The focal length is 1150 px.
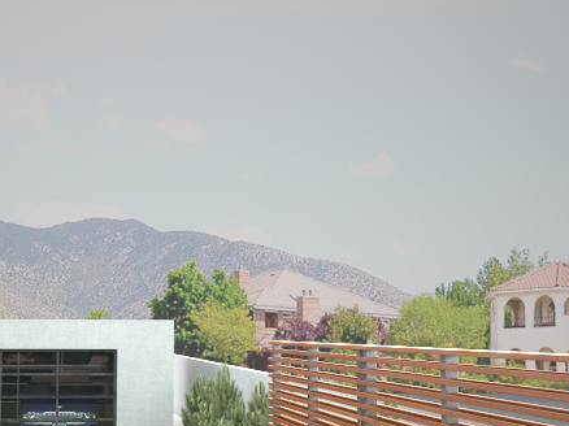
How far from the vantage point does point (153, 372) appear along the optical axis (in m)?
25.5

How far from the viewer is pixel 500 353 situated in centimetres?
589

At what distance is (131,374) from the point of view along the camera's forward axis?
83.3ft

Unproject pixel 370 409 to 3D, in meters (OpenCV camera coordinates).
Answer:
(0.60, 1.40, 8.23)

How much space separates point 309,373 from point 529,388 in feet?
15.4

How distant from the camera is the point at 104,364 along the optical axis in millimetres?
25444

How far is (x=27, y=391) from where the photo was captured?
2504cm

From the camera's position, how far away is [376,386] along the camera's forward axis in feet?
26.6

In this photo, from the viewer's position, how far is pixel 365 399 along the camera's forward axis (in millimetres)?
8503

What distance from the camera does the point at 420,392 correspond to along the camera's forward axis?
23.4 ft

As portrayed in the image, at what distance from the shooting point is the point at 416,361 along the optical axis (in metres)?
7.30

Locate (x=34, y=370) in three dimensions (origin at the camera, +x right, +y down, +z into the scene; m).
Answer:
(-5.55, 3.52, 25.12)

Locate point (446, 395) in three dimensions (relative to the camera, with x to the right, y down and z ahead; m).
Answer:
(0.92, 1.05, 6.68)
